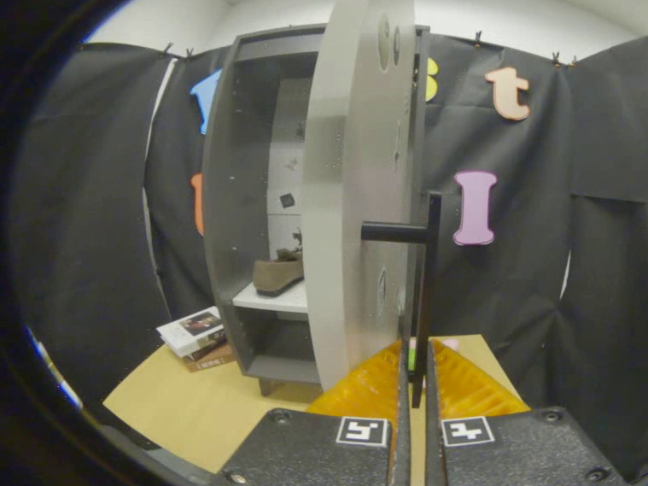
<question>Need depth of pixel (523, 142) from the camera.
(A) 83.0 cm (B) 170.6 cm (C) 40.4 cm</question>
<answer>A</answer>
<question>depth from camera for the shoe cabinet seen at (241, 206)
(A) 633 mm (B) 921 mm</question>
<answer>A</answer>
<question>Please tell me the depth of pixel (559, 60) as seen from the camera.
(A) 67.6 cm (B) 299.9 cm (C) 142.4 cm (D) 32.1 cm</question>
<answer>A</answer>
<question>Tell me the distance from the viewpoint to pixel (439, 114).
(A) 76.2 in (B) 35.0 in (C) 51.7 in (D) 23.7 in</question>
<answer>B</answer>
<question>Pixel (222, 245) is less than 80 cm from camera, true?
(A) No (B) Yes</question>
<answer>B</answer>
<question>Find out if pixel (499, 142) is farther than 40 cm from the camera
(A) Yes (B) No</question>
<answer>A</answer>
